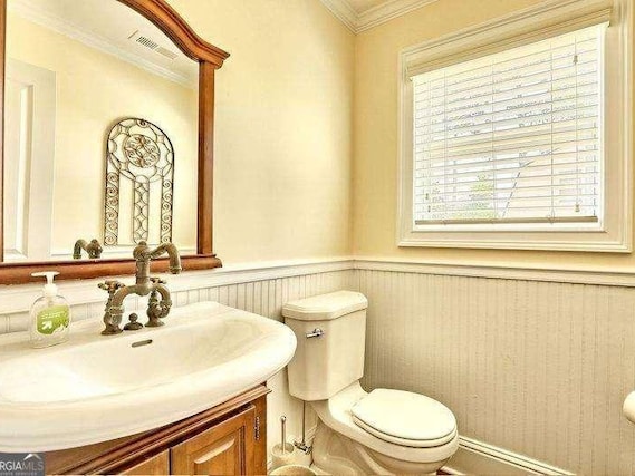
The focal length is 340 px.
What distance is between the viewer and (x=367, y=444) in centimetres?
129

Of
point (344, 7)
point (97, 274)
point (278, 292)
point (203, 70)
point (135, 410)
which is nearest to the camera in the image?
point (135, 410)

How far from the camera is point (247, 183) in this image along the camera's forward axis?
1400mm

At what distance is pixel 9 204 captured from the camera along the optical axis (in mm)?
848

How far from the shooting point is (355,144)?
6.54 feet

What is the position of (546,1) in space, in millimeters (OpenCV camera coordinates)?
(971, -1002, 1393)

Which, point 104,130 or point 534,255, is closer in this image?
point 104,130

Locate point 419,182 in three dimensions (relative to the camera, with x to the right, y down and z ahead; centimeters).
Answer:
(54, -30, 179)

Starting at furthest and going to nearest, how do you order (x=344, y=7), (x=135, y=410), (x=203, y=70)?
(x=344, y=7) > (x=203, y=70) > (x=135, y=410)

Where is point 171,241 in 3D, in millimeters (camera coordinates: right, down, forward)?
(-480, 11, 1144)

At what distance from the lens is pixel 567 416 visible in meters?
1.35

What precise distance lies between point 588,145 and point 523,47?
1.70 ft

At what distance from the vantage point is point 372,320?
1.89 meters

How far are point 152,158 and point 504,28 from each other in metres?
1.58

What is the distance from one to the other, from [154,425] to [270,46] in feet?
4.87

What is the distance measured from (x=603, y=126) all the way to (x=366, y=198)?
1.09 meters

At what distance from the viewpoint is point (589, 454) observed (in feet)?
4.27

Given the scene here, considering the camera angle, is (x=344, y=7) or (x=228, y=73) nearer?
(x=228, y=73)

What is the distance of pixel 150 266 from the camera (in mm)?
1060

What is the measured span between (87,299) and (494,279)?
1545 millimetres

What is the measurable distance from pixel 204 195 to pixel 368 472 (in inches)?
50.2

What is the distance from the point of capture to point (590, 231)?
1298 mm

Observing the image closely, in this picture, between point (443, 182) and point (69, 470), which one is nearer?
point (69, 470)
